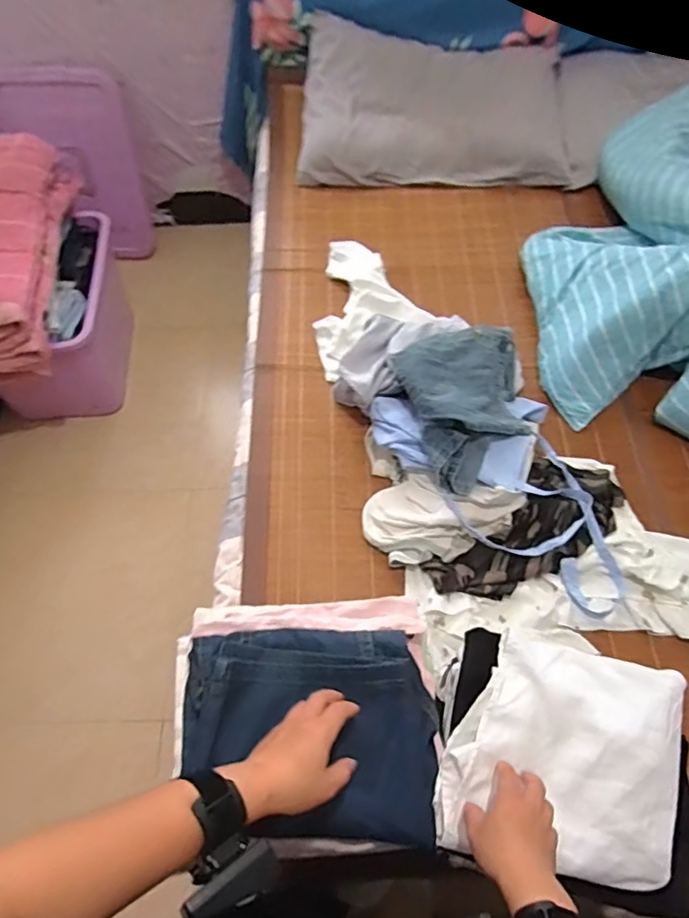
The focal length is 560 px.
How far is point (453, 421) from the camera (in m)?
0.96
